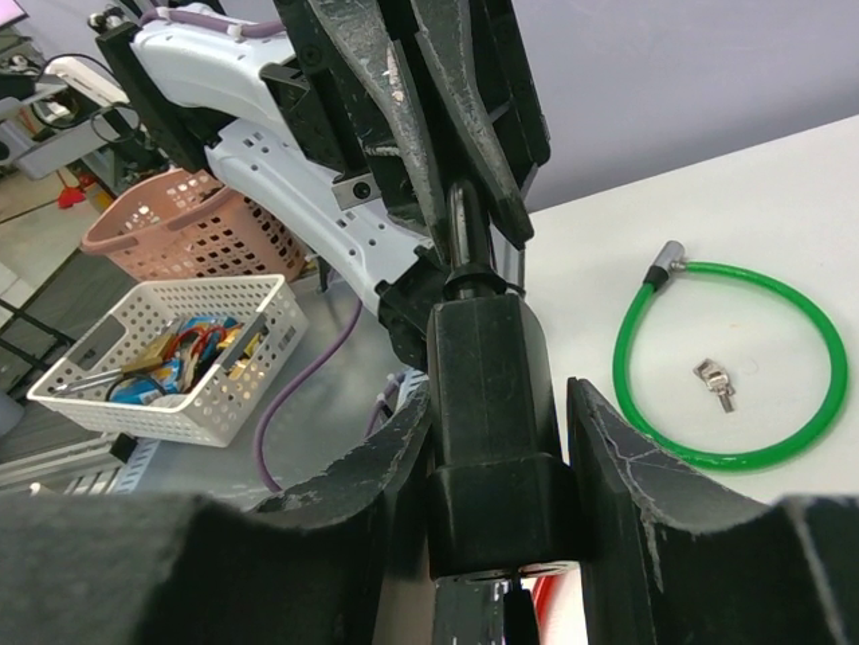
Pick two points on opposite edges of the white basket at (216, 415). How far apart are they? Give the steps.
True span ≈ 26.1 cm
Opposite edges: (113, 431), (269, 276)
Apparent span = √((269 - 113)² + (431 - 276)²) = 220 px
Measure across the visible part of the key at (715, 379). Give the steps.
True span ≈ 4.1 cm
Opposite edges: (702, 363), (732, 400)
Apparent span = √((732 - 702)² + (400 - 363)²) = 48 px
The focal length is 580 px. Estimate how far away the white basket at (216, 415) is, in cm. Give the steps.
Depth = focal length · true span / apparent span = 580 · 26.1 / 220 = 68.8 cm
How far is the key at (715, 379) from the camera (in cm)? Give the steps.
Depth = focal length · true span / apparent span = 580 · 4.1 / 48 = 49.5 cm
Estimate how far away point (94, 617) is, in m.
0.030
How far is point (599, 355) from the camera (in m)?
0.549
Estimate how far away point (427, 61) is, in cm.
14.5
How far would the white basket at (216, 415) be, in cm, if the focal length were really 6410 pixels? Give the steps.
Depth = focal length · true span / apparent span = 6410 · 26.1 / 220 = 760.5 cm
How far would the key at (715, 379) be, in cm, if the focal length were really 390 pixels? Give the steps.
Depth = focal length · true span / apparent span = 390 · 4.1 / 48 = 33.3 cm
